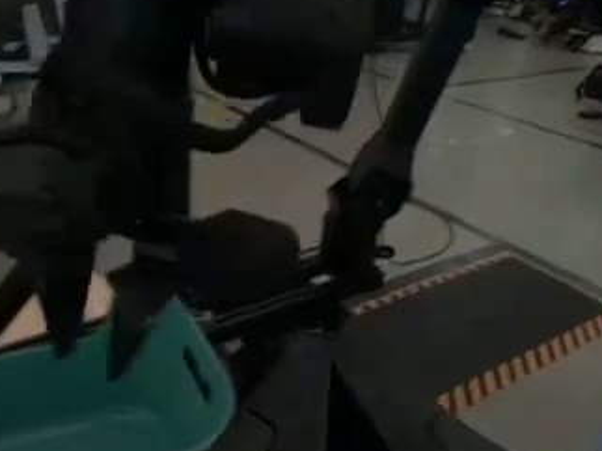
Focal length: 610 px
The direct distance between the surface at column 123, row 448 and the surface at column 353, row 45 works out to 36.2 centimetres.
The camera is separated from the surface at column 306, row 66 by 27.1 centimetres.
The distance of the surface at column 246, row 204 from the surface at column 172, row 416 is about 232.3 centimetres.
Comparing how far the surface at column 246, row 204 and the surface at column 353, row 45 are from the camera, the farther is the surface at column 246, row 204.
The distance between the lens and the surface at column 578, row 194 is 321.9 centimetres.
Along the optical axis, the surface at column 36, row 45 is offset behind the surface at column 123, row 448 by 225.0 centimetres.
